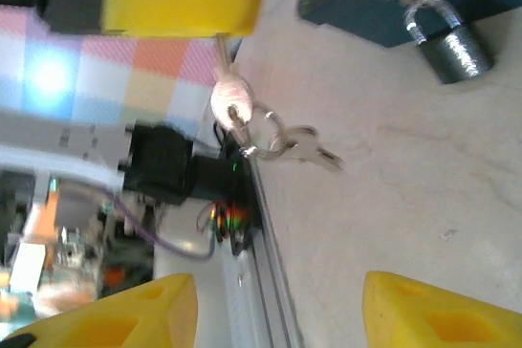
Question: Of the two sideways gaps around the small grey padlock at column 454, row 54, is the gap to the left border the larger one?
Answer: Yes.

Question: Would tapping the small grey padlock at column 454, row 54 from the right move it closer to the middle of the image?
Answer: Yes.

